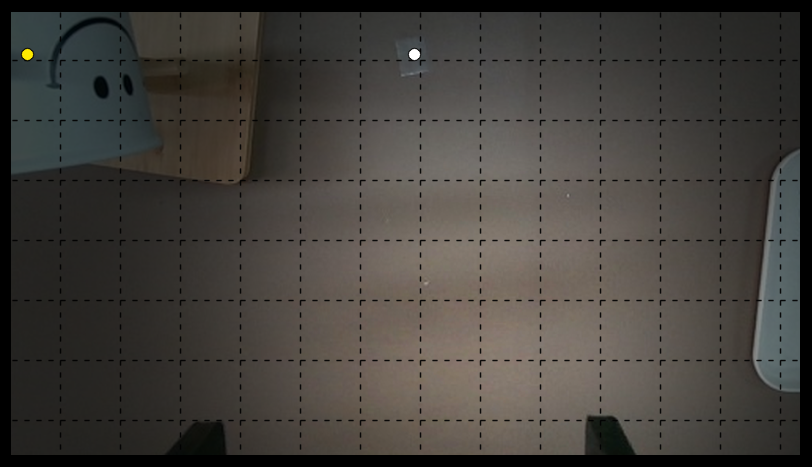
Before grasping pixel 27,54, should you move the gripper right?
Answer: no
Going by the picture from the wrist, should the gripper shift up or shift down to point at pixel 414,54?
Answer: up
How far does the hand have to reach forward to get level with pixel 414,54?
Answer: 35.1cm
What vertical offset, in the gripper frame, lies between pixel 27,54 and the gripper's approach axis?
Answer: 11.2cm up
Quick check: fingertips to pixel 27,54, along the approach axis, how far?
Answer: 7.7cm
